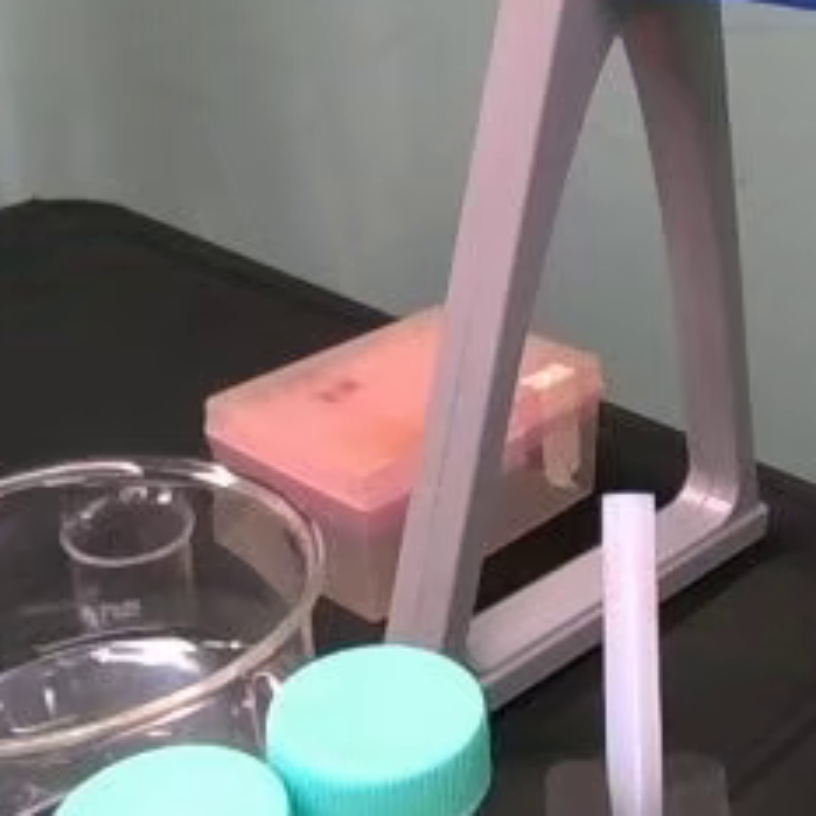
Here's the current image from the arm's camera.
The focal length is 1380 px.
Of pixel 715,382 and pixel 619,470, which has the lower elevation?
Pixel 619,470.
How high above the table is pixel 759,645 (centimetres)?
0.0 cm.
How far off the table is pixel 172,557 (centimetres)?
10.3 cm.
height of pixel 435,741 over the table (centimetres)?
12.5 cm.
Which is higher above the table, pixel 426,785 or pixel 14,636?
Pixel 426,785.
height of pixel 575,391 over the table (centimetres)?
4.5 cm.
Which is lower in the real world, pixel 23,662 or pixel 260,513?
Pixel 23,662.
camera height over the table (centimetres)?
26.4 cm.
